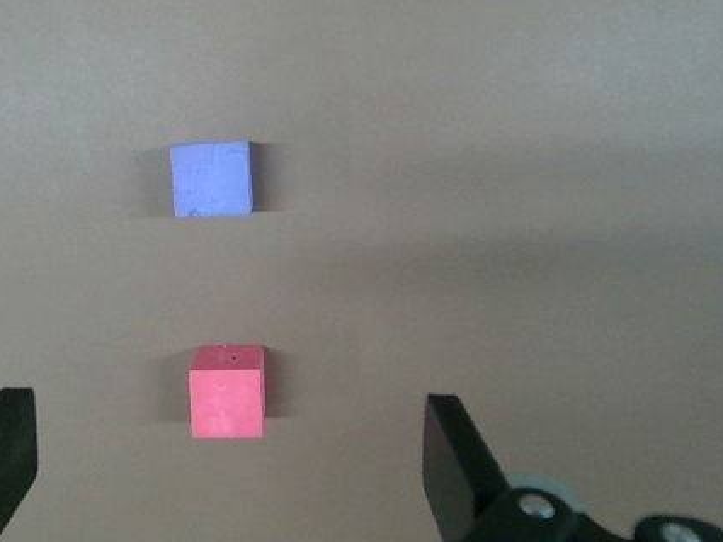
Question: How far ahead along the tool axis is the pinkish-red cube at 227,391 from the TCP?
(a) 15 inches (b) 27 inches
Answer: (a)

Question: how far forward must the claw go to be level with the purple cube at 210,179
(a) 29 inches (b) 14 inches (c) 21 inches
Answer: (b)

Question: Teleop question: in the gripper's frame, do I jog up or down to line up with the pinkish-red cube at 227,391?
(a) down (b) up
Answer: (a)

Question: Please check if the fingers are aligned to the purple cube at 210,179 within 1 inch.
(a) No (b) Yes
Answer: (a)

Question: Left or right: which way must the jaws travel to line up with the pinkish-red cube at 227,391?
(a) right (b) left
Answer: (b)

